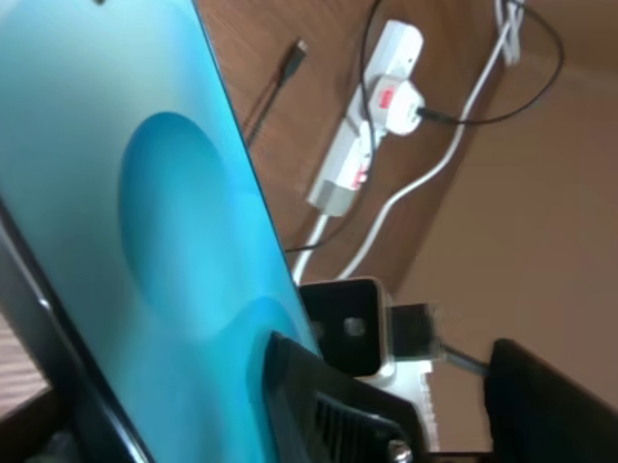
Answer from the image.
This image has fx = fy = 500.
### Which fits the blank to make this true, closer to or farther from: 'the phone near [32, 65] is ___ the camera than the white adapter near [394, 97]'?
closer to

### In a depth map where nearer surfaces are rendered brighter, which of the white adapter or the phone would appear brighter?
the phone

### If arms enter from the left and right edges of the photo and the nearer arm always does the grasp, should the right arm take the phone?
no

### A crop window starts centred on the image; to move it farther from the phone, should it slide left or right?
right

